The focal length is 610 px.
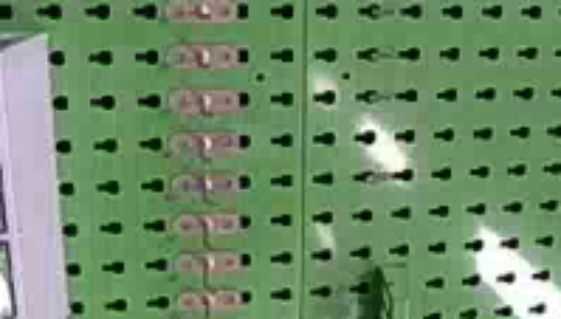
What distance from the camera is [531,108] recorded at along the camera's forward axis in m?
0.73

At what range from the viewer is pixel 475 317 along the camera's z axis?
82.5 cm

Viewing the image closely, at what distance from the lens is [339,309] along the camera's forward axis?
0.79m

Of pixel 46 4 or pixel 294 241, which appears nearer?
pixel 46 4

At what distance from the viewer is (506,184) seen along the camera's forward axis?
76.4 centimetres

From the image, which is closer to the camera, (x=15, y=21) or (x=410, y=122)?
(x=15, y=21)

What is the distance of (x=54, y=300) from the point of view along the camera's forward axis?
0.68 metres

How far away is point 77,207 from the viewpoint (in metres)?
0.71

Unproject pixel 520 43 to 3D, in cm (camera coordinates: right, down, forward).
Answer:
(28.7, -13.8, 70.5)

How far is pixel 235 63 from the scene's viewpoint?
674 millimetres

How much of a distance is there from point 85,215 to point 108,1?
246 millimetres

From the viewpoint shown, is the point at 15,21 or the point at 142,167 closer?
the point at 15,21

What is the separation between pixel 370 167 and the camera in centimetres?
73.2

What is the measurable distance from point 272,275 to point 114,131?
0.847 feet

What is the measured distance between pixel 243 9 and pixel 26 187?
0.970 feet

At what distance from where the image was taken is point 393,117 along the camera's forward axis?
717 mm

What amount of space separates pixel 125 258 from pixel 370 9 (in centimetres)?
40.8

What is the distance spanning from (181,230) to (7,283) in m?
0.21

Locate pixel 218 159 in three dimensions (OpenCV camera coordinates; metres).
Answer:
(-0.071, -0.001, 0.709)

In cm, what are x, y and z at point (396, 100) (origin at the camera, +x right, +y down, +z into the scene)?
(13.7, -7.0, 71.0)

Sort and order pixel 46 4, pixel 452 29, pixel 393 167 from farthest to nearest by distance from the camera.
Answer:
pixel 393 167, pixel 452 29, pixel 46 4

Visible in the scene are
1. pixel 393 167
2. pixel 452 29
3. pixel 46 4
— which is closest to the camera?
pixel 46 4

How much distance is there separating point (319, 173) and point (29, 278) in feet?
1.07
